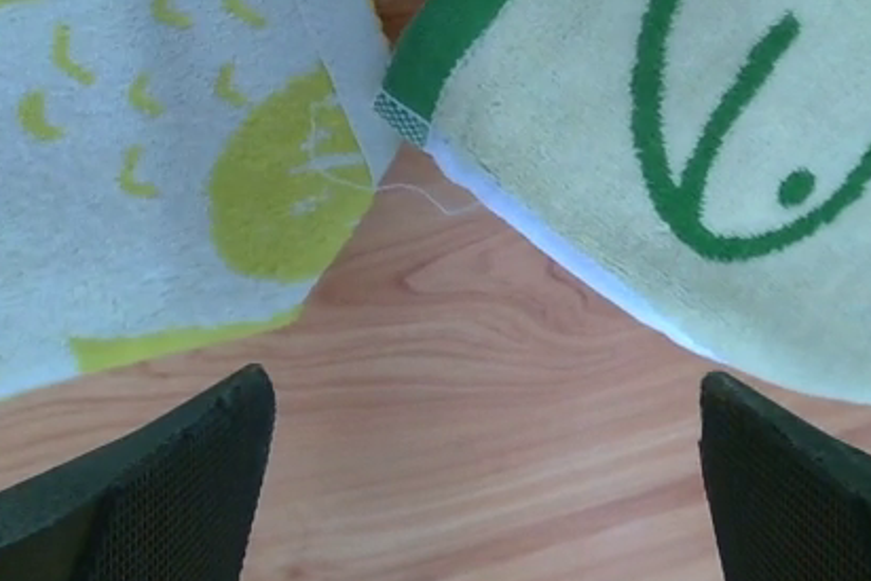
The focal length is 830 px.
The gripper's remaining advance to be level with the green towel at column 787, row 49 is 95 millimeters.
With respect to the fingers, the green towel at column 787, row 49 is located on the right.
